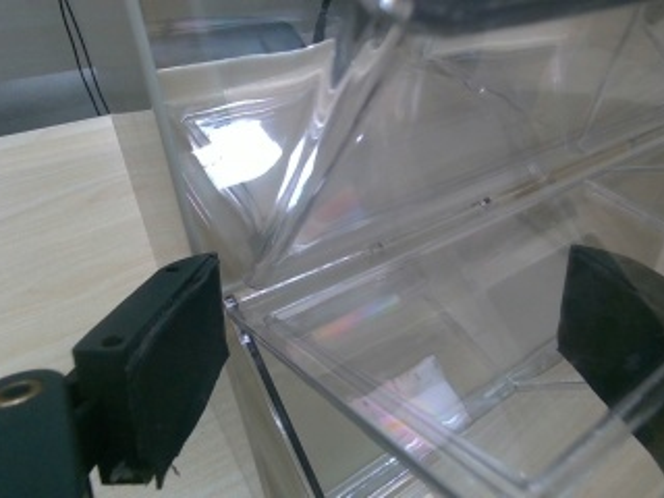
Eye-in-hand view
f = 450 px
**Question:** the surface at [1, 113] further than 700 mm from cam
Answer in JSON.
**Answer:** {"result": true}

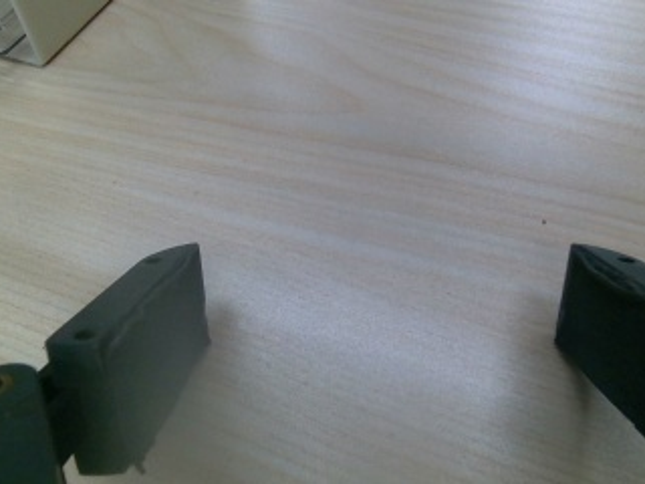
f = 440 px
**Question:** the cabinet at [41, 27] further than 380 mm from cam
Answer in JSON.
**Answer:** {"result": false}

